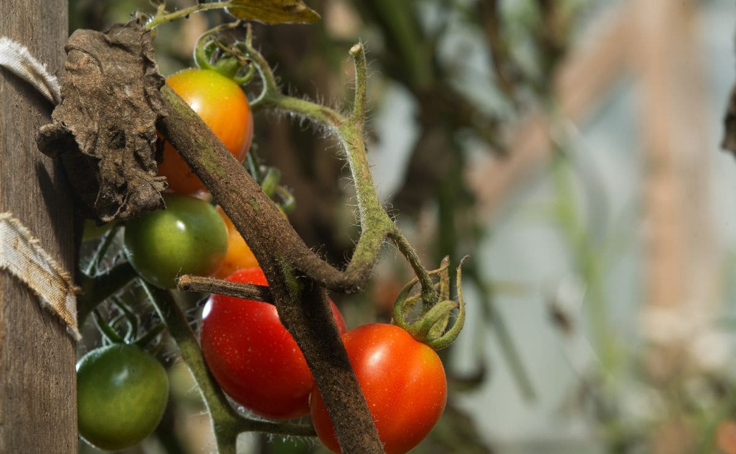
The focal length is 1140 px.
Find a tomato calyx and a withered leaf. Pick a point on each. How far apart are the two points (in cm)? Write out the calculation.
Tomato calyx: pixel (433, 310), depth ≈ 30.9 cm
Withered leaf: pixel (110, 121), depth ≈ 29.7 cm
Gap across the image ≈ 9.9 cm
Depth gap = 30.9 − 29.7 = 1.2 cm
Distance = √(gap across the image² + depth gap²) = √(9.9² + 1.2²) = 10.0 cm
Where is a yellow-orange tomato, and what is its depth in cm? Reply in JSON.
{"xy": [214, 115], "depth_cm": 32.3}
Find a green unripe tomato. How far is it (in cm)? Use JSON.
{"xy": [176, 240], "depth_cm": 31.6}
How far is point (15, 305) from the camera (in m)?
0.290
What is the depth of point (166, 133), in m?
0.302
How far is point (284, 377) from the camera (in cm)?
32.5
